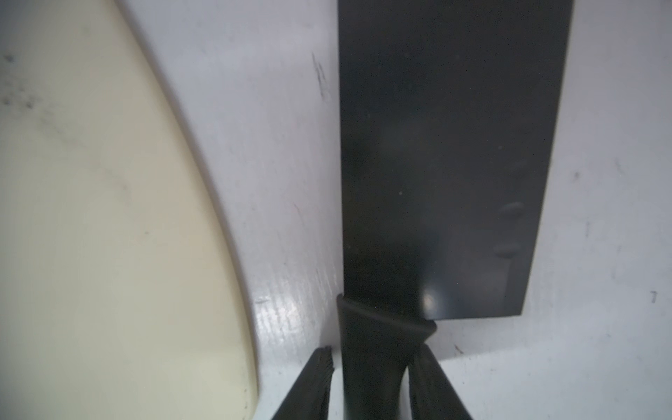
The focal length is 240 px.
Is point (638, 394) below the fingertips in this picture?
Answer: yes
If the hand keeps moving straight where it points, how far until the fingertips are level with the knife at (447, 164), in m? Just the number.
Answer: 0.009
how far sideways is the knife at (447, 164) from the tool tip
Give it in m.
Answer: 0.028 right
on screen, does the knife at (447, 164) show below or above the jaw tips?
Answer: above
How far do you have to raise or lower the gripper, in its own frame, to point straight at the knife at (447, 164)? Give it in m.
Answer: 0.068 up
